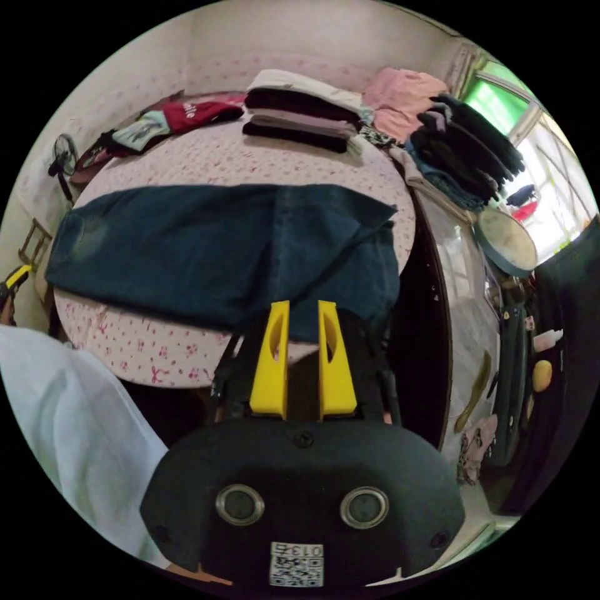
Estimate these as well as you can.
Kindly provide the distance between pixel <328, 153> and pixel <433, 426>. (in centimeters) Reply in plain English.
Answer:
They're about 75 centimeters apart.
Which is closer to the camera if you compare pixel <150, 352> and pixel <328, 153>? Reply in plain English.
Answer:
It's pixel <150, 352>.
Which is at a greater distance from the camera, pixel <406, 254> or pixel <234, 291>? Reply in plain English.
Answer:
Pixel <406, 254> is further away.
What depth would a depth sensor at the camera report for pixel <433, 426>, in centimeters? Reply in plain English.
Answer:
23 centimeters or so.
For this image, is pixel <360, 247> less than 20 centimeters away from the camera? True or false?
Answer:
False.
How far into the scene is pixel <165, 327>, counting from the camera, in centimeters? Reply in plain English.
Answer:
Somewhere near 21 centimeters.
